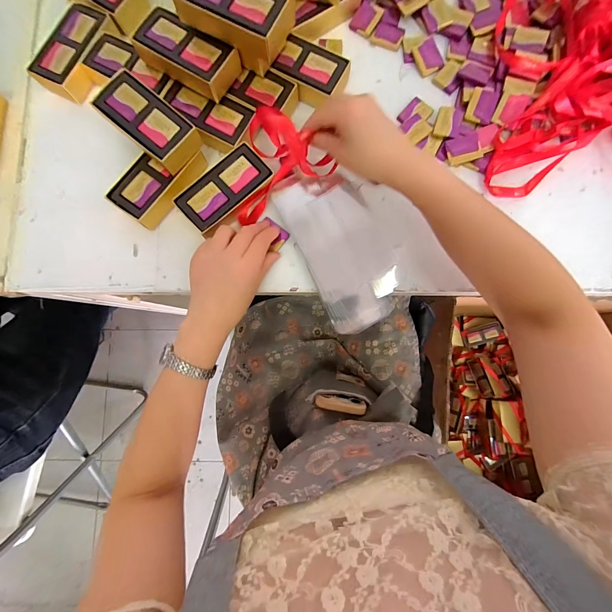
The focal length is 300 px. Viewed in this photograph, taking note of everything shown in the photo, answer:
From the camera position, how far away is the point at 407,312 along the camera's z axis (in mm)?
595

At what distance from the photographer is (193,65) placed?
0.346 metres

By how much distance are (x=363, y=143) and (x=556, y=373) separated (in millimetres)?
276

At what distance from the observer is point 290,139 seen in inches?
13.33

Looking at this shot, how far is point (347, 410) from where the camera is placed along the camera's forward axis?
43.4 cm

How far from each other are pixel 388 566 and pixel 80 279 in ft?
1.412

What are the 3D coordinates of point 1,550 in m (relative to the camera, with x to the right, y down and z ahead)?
(-0.590, 0.474, 0.584)

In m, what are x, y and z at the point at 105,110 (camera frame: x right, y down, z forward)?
(-0.225, -0.220, 0.339)

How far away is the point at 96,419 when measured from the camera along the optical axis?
3.667ft

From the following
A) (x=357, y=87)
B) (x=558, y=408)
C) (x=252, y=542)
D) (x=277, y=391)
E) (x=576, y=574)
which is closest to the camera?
(x=576, y=574)

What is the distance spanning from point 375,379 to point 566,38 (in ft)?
1.757

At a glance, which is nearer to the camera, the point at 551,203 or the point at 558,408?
the point at 558,408

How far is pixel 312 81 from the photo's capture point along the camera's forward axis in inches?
14.77

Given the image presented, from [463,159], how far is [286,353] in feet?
1.324

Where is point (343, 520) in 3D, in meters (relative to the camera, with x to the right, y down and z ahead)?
(0.028, 0.164, 0.230)

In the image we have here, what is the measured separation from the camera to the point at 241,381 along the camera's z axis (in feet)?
1.838

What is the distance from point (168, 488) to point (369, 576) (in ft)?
0.812

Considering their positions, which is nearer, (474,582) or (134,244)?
(474,582)

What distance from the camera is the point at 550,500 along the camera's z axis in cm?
20.3

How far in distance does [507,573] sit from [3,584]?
65.58 inches

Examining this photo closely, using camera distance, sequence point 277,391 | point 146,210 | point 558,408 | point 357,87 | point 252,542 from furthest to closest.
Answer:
1. point 277,391
2. point 357,87
3. point 146,210
4. point 558,408
5. point 252,542

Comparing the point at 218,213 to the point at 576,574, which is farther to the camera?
the point at 218,213

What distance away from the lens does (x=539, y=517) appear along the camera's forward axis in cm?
18.3
